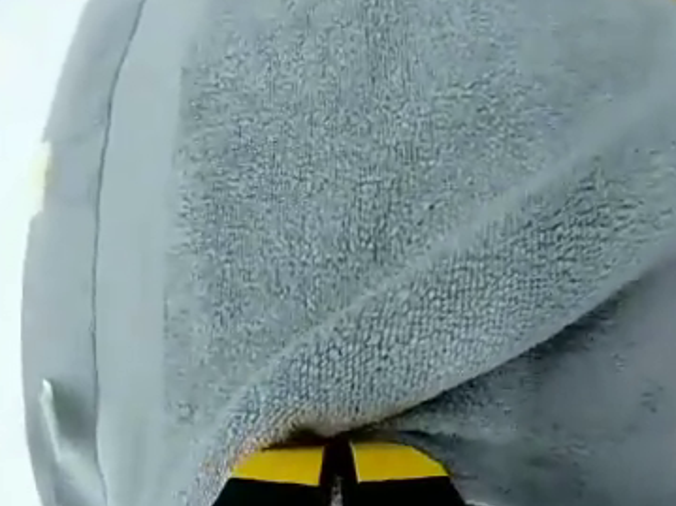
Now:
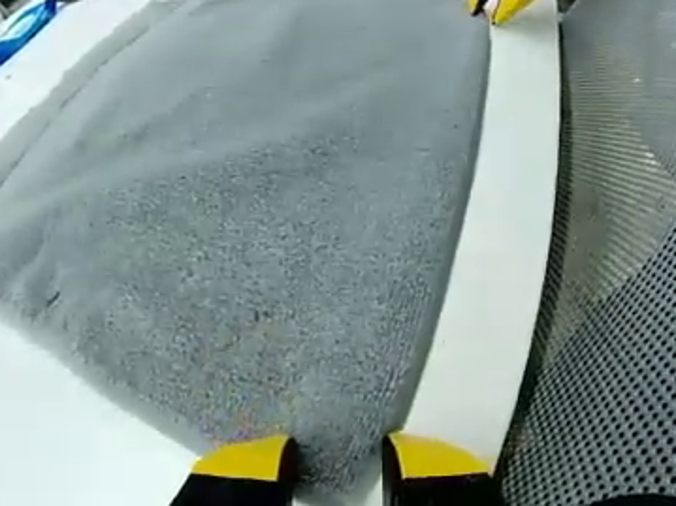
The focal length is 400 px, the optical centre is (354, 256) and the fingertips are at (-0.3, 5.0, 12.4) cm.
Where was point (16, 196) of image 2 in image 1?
[123, 389]
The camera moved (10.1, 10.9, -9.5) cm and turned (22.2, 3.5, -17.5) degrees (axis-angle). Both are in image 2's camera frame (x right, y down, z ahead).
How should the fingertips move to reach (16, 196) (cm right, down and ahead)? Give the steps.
In image 1: (123, 389)
Lens distortion: too large to triangulate
Depth ~ 20.0 cm
Right of the camera ~ -23.4 cm
Down from the camera ~ -4.2 cm
Offset = (right, down, depth) - fingertips = (-23.4, -4.2, 20.0) - (-0.3, 5.0, 12.4) = (-23.1, -9.2, 7.6) cm
Between the fingers? no
